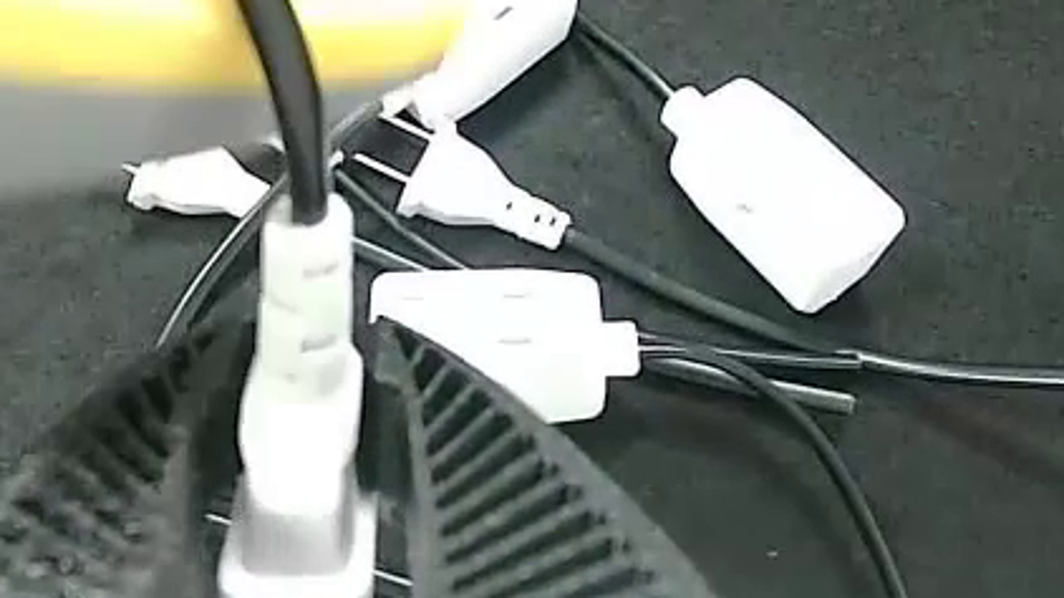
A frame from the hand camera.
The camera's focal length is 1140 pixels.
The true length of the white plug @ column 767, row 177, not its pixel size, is 5.6 cm.
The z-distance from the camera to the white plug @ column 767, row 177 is 24.6 cm.
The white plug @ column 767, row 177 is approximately 3.1 cm in width.
